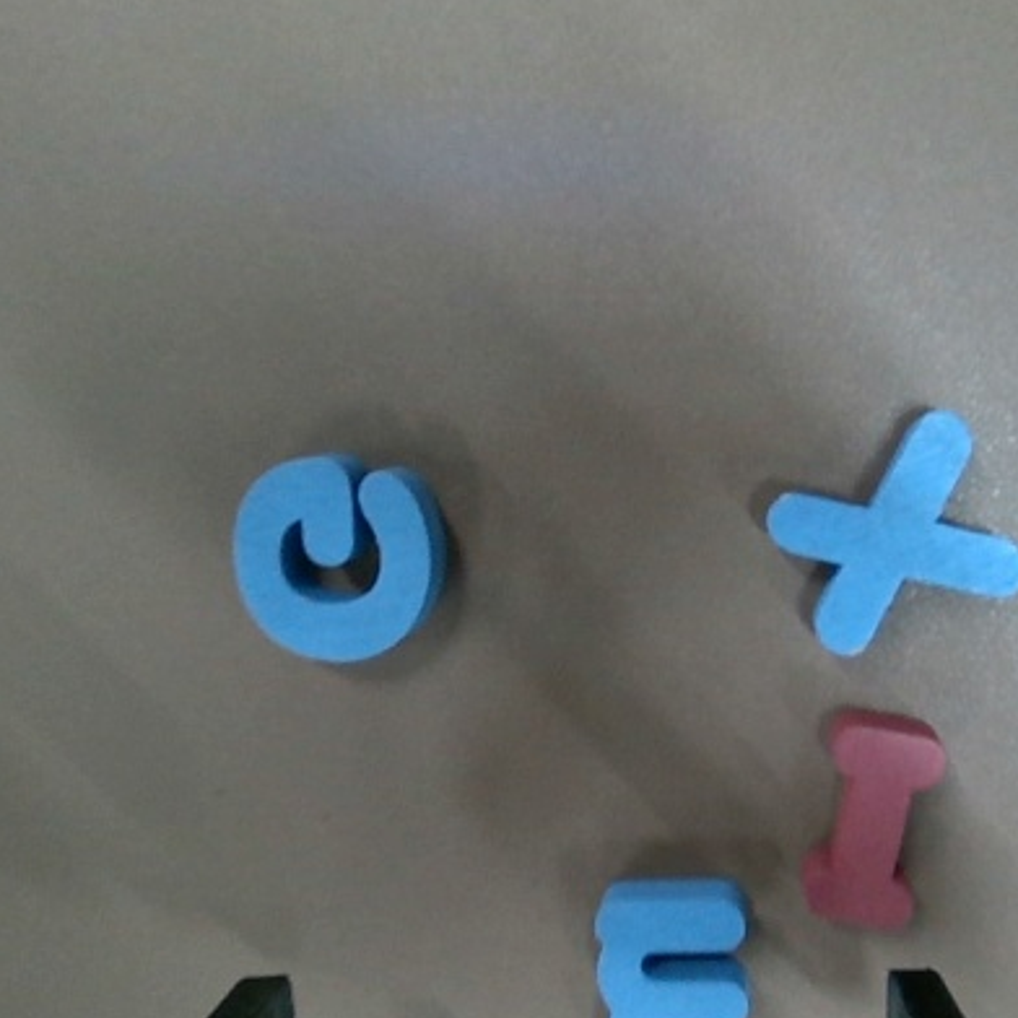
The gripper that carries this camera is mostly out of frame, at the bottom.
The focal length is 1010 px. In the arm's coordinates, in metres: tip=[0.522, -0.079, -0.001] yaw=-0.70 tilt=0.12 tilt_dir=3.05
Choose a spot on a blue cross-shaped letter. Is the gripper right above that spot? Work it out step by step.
Blue cross-shaped letter: pixel (889, 541)
Spot straight below the gripper: (594, 987)
Gap right in the picture ≈ 0.045 m
Gap up in the picture ≈ 0.073 m
Picture right, in the arm's axes = (cos(yaw), sin(yaw)) = (cos(-0.70), sin(-0.70)) = (0.765, -0.644)
Picture up, in the arm's axes = (-sin(yaw), cos(yaw)) = (0.644, 0.765)
Move = gap right × picture right + gap up × picture up = 0.045 × (0.765, -0.644) + 0.073 × (0.644, 0.765) = (0.081, 0.027) m
Goal = tip + move = (0.522, -0.079) + (0.081, 0.027) = (0.603, -0.052) m
Length of the move = √(0.081² + 0.027²) = 0.085 m
Lined up (within 0.02 m)? 0.085 ≥ 0.02, so no
